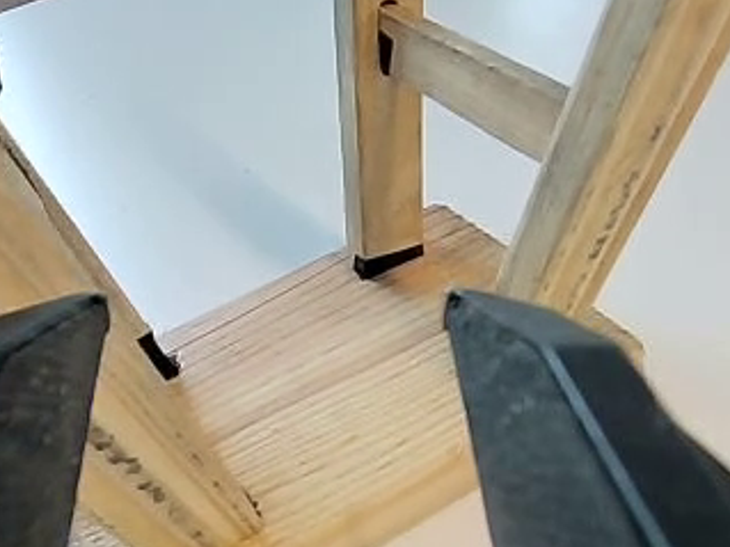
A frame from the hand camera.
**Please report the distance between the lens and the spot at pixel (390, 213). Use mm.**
That's 317 mm.

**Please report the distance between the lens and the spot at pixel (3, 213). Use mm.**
That's 120 mm.

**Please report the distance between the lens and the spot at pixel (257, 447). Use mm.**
That's 263 mm.

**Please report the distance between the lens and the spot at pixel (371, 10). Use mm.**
That's 253 mm.

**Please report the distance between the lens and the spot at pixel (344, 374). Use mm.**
That's 288 mm.

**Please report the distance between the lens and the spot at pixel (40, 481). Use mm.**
That's 76 mm.

